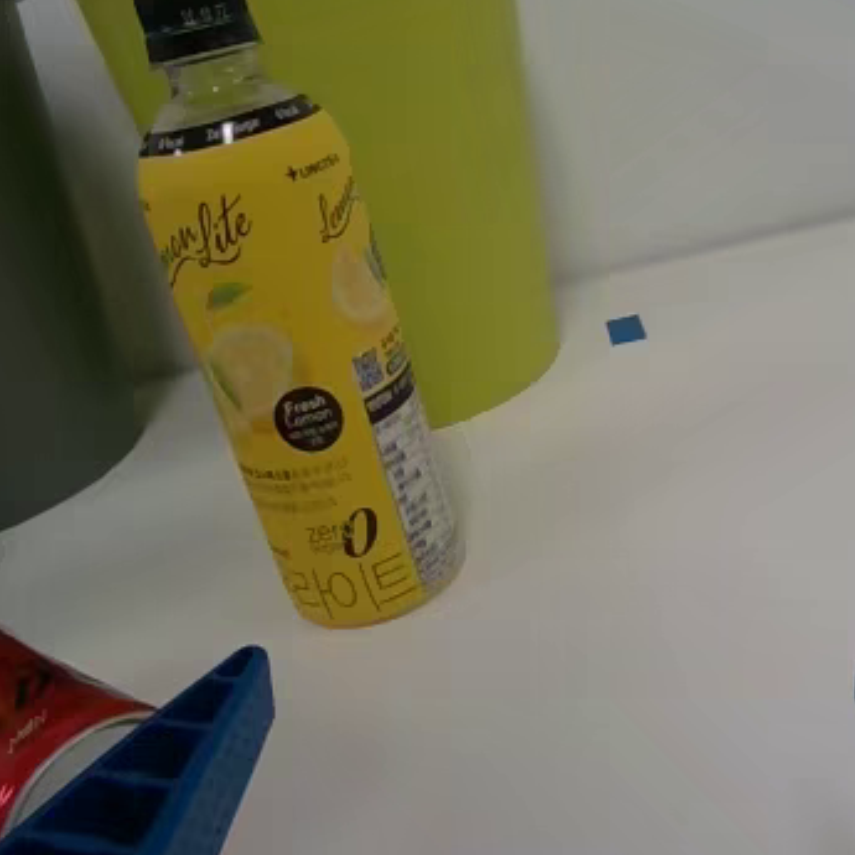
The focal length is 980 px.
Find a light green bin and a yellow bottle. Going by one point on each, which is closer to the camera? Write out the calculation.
Light green bin: pixel (397, 112), depth ≈ 40.0 cm
Yellow bottle: pixel (293, 333), depth ≈ 28.3 cm
Compare the depths: 28.3 < 40.0
Closer: yellow bottle
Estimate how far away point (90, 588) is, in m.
0.392
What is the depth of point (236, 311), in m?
0.278
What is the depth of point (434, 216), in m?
0.425
